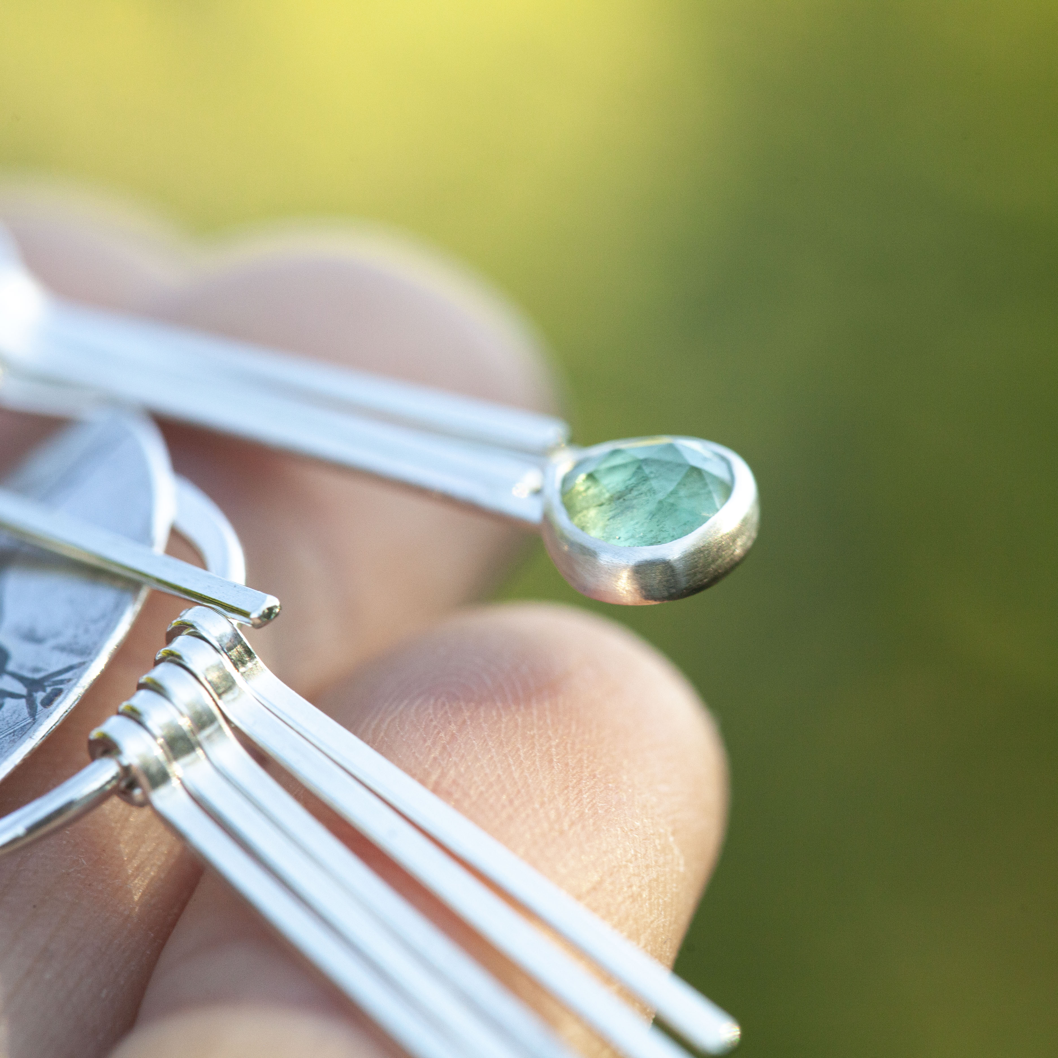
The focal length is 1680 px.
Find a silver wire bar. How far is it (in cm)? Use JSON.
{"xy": [305, 429], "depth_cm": 7.4}
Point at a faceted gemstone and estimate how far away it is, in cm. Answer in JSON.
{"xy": [646, 493], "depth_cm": 6.0}
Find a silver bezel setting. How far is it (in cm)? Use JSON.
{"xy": [653, 560], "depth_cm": 5.8}
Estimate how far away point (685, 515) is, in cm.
5.9
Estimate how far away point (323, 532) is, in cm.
8.0
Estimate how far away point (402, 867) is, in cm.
5.6
